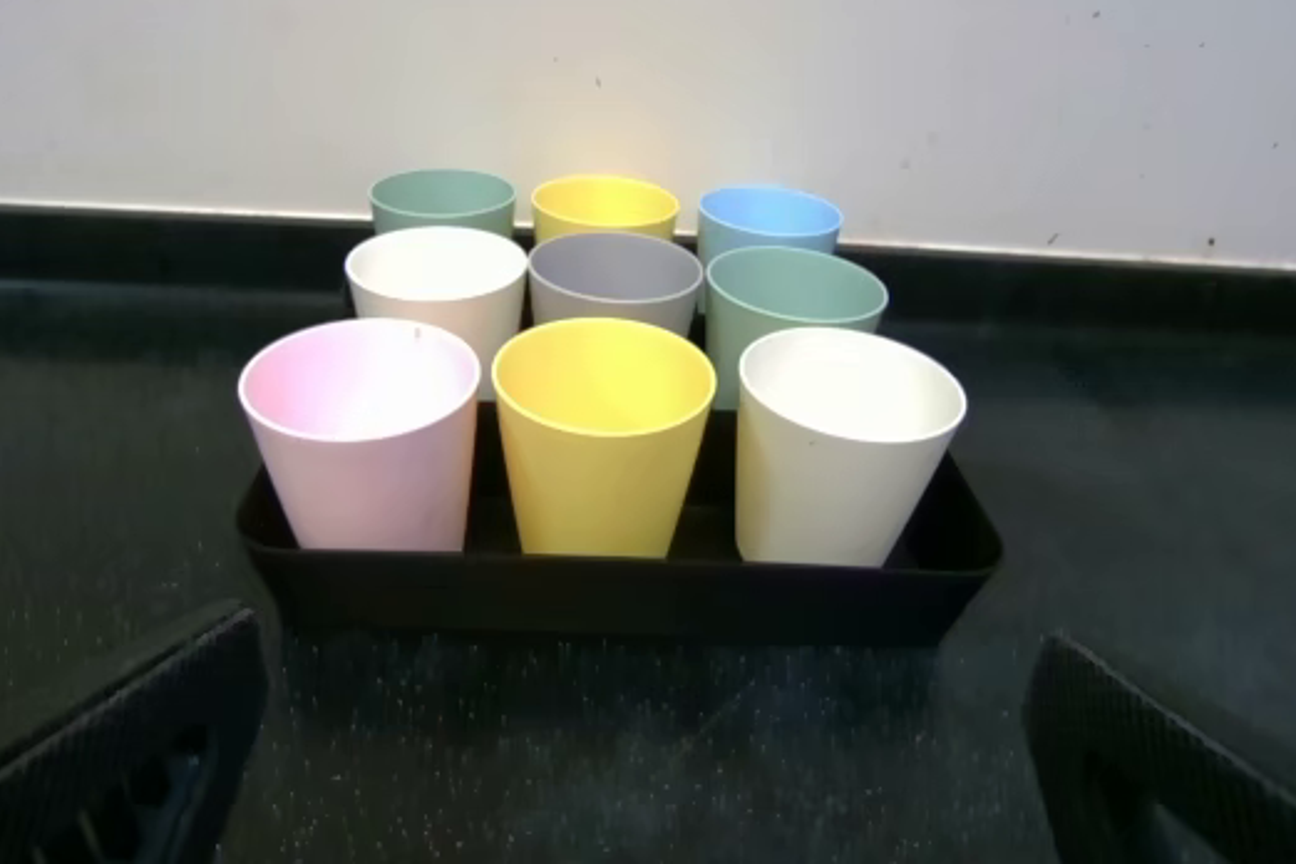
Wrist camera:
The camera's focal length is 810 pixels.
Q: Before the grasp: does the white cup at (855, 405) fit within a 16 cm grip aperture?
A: yes
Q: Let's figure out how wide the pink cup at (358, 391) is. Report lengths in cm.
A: around 6.7 cm
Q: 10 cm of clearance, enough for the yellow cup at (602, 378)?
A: yes
